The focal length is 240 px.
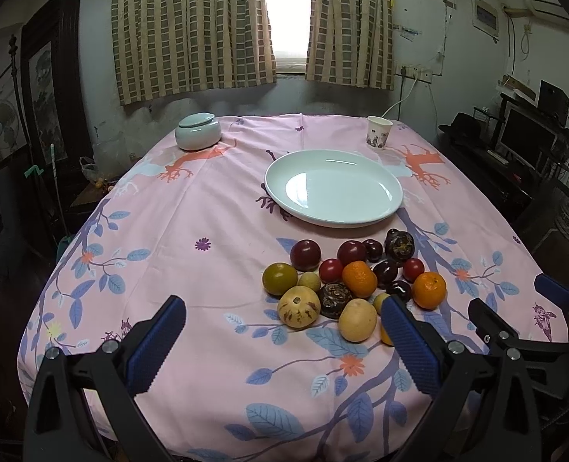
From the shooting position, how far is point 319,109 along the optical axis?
1.200m

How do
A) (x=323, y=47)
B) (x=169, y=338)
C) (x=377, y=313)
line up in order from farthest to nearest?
(x=323, y=47) > (x=377, y=313) > (x=169, y=338)

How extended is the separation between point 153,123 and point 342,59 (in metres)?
1.126

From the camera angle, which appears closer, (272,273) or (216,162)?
(272,273)

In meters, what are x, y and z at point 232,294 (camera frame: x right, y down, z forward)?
(-0.063, 0.077, 0.279)

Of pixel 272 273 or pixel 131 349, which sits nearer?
pixel 131 349

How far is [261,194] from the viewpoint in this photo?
1.435 ft

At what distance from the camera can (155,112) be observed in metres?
1.151

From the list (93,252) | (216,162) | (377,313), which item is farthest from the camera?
(216,162)

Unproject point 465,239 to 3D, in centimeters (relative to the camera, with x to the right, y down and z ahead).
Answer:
(32.2, 1.6, 33.7)

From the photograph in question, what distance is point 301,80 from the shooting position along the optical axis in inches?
43.06

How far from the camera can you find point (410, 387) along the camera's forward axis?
172mm

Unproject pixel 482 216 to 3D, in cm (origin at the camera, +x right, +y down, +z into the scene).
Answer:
(41.7, -2.9, 37.4)

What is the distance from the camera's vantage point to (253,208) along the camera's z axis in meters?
0.409

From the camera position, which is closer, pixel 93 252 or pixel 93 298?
pixel 93 298

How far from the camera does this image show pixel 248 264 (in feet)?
1.034

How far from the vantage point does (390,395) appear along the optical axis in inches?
6.67

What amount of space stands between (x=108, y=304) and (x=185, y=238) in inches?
6.34

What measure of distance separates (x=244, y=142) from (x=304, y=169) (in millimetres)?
220

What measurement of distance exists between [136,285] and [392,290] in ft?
1.095

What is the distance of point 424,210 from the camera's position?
15.79 inches

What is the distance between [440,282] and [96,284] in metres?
0.476

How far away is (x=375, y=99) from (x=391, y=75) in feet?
0.658
